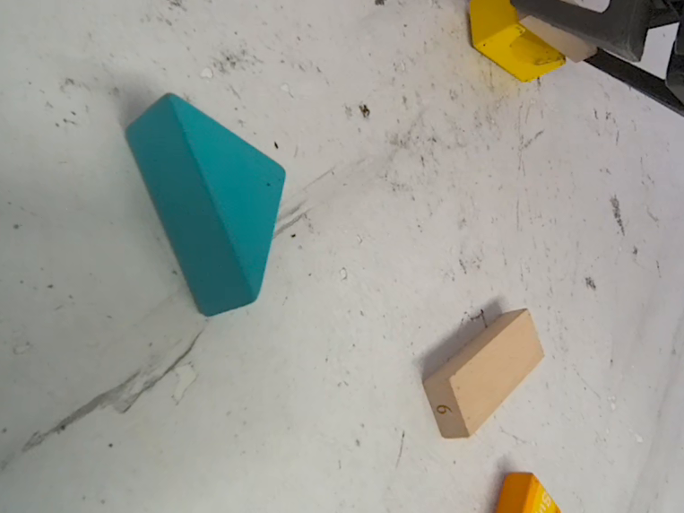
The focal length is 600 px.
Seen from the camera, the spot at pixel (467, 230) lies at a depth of 30 centimetres.
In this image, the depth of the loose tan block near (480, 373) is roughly 26 centimetres.
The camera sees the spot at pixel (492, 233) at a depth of 31 centimetres.
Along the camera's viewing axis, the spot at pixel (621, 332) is 40 centimetres out.
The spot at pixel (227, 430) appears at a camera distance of 19 centimetres.
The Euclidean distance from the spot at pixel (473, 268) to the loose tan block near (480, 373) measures 6 centimetres.
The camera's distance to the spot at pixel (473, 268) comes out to 30 centimetres.
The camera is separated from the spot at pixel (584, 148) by 42 centimetres.
